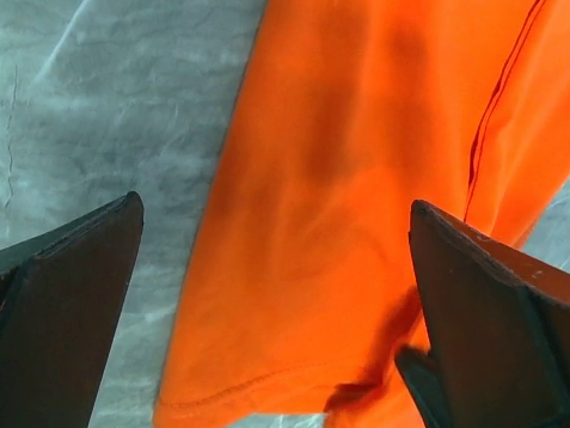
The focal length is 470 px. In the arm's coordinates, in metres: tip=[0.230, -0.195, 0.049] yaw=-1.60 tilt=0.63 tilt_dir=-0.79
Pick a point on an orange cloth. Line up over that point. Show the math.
Orange cloth: pixel (465, 13)
Spot straight below the gripper: (234, 162)
Offset right in the picture ~ 0.092 m
Offset up in the picture ~ 0.053 m
Picture right, in the arm's axes = (cos(yaw), sin(yaw)) = (cos(-1.60), sin(-1.60)) = (-0.029, -1.000)
Picture up, in the arm's axes = (-sin(yaw), cos(yaw)) = (1.000, -0.029)
Move = offset right * picture right + offset up * picture up = 0.092 * (-0.029, -1.000) + 0.053 * (1.000, -0.029) = (0.050, -0.094) m
New position = tip + move = (0.230, -0.195) + (0.050, -0.094) = (0.280, -0.289) m
Distance to move = sqrt(0.050**2 + (-0.094)**2) = 0.106 m
Lined up before moving (within 0.02 m)? 0.106 >= 0.02, so no
